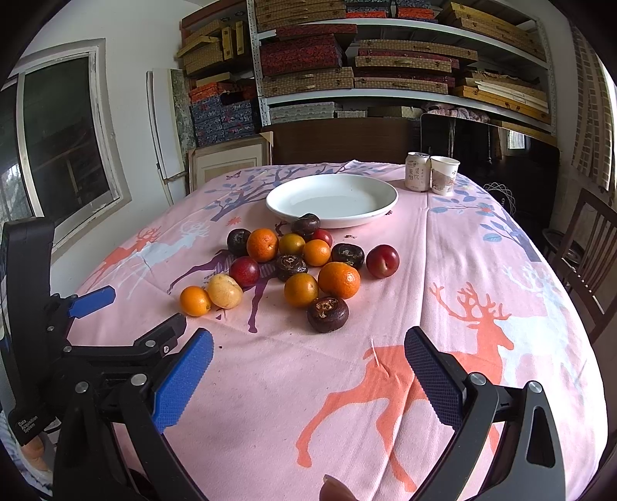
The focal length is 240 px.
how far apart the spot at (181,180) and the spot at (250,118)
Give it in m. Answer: roughly 0.67 m
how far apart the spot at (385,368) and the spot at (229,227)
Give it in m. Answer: roughly 0.38 m
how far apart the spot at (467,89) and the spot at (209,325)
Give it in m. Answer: roughly 1.47 m
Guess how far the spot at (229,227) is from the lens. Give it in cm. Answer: roughly 44 cm
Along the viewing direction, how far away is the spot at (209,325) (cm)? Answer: roughly 25 cm
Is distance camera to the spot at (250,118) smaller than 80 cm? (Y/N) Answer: N
